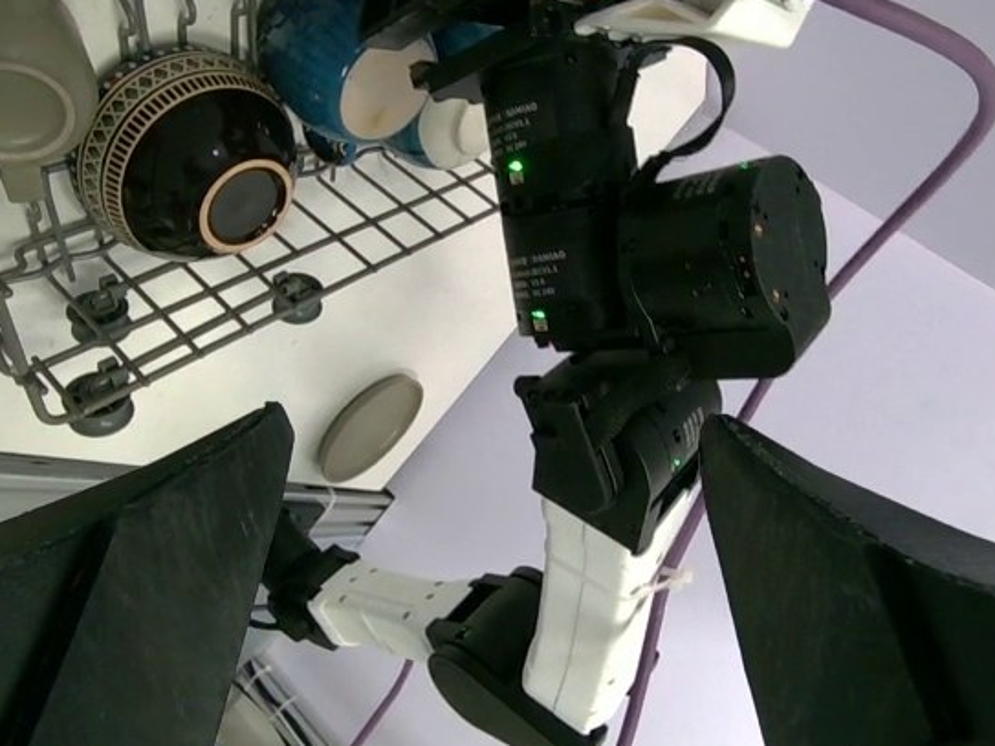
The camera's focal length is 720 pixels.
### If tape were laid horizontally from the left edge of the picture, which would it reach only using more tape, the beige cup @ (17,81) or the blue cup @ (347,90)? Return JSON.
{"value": "the blue cup"}

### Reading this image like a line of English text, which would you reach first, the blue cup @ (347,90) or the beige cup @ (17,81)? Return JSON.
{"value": "the beige cup"}

